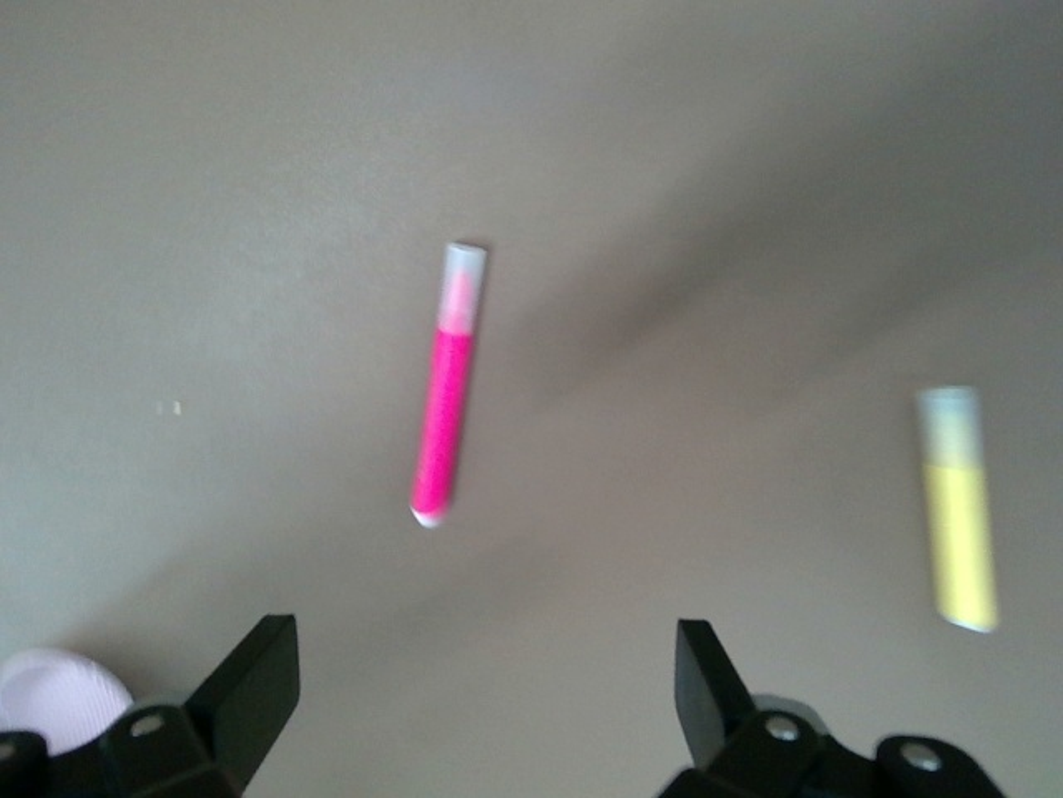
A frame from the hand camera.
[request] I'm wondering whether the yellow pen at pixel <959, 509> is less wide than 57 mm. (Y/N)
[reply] Y
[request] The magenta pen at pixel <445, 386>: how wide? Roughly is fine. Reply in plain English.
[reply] Around 18 mm, I'd say.
